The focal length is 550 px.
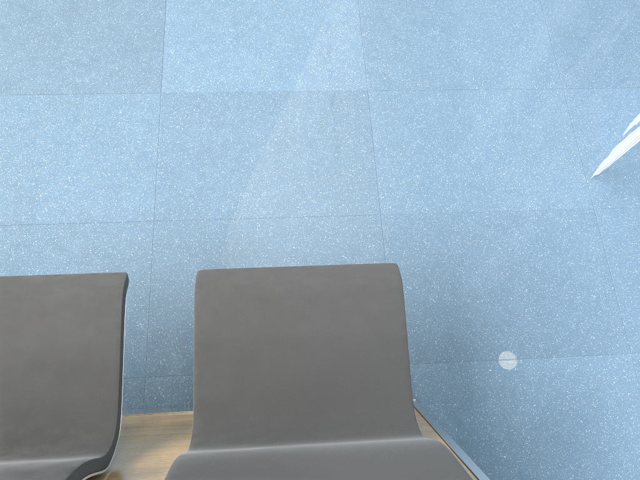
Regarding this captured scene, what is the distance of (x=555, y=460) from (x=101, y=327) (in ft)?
4.25

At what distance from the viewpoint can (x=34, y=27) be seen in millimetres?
2030

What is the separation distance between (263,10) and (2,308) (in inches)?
56.7

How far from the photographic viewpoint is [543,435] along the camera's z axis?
5.30ft

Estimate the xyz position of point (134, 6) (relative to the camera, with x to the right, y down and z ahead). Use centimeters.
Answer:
(-70, -88, 209)

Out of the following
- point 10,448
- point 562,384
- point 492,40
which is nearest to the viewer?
point 10,448

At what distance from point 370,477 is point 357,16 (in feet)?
5.79

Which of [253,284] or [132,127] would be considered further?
[132,127]

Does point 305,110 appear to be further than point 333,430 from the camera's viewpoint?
Yes

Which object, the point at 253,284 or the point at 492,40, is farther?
the point at 492,40

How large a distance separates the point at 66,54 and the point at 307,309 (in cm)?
140

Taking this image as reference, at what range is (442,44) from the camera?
2.11 meters

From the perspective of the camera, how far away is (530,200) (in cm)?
189

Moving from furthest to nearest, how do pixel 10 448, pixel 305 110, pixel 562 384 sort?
pixel 305 110 → pixel 562 384 → pixel 10 448

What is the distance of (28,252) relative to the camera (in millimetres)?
1720

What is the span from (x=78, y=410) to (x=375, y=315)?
27.2 inches

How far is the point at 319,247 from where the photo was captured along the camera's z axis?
178 cm

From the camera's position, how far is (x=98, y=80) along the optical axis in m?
1.96

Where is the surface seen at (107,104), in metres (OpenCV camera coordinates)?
(-0.74, -0.47, 1.93)

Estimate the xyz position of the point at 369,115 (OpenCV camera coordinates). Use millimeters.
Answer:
(177, -442, 1976)

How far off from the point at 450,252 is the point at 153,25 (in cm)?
137

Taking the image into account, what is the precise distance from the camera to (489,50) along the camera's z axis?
2115 mm

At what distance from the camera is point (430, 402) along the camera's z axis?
5.35ft
